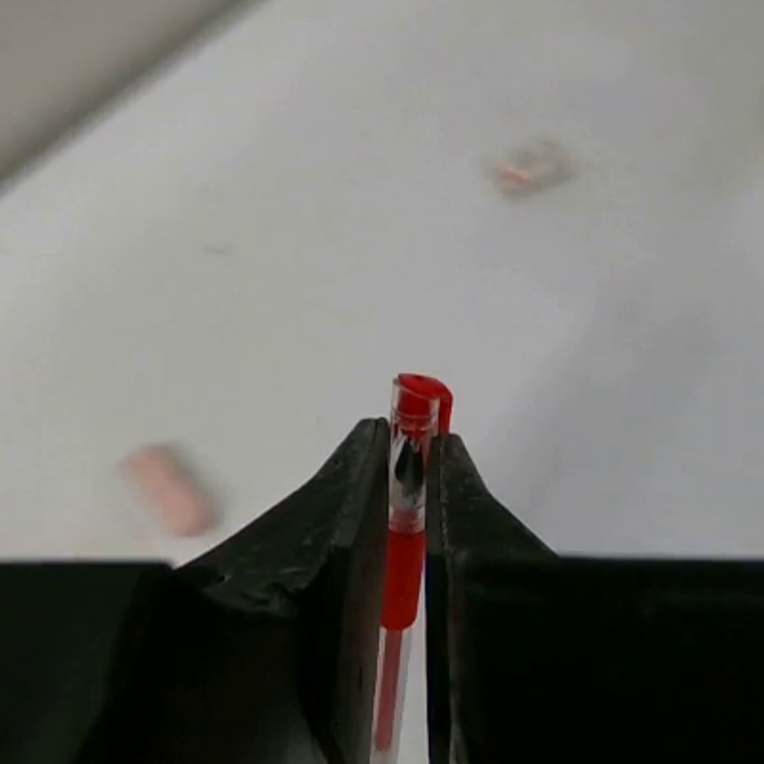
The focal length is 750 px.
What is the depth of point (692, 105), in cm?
59.0
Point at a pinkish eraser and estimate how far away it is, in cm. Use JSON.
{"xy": [157, 469], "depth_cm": 46.1}
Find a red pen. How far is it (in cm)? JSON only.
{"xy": [420, 397], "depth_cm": 13.9}
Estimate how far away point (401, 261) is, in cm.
52.4
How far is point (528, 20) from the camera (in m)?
0.616
